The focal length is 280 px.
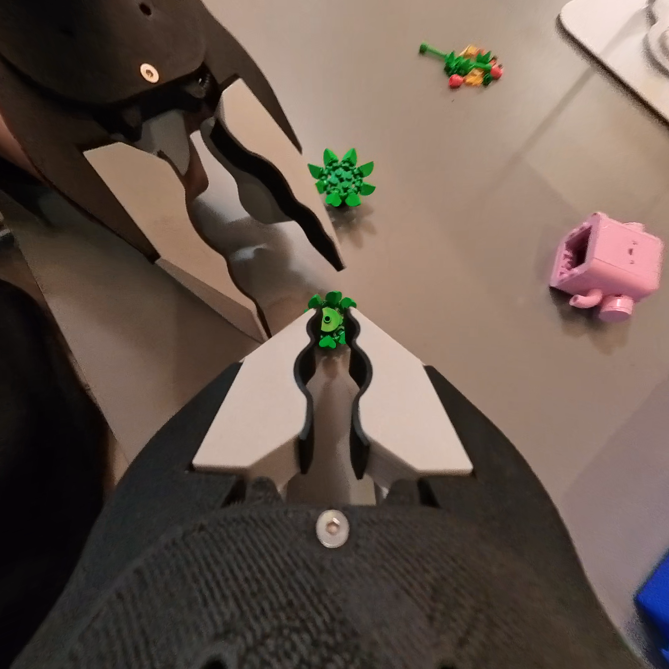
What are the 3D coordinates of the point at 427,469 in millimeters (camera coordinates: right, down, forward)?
(21, 31, 63)

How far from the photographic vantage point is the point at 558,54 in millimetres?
276

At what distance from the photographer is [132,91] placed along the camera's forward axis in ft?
0.339

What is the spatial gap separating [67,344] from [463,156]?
332 mm

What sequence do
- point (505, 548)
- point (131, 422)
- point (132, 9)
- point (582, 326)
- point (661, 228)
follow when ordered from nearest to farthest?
point (505, 548), point (132, 9), point (131, 422), point (582, 326), point (661, 228)

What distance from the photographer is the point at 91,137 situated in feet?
0.326

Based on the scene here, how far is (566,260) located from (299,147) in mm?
210

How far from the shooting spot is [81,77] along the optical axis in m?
0.095

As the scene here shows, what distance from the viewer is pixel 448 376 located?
0.192m

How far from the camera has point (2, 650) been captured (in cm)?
12.5

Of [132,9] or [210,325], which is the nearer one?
[132,9]

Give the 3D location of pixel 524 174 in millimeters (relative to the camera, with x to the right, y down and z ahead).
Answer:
(161, -136, 238)

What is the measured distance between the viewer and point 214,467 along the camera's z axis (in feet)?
0.209

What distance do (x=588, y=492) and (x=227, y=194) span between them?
1.058ft

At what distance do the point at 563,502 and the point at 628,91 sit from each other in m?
0.379

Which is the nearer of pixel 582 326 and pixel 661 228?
pixel 582 326

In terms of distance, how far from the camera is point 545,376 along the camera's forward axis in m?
0.197
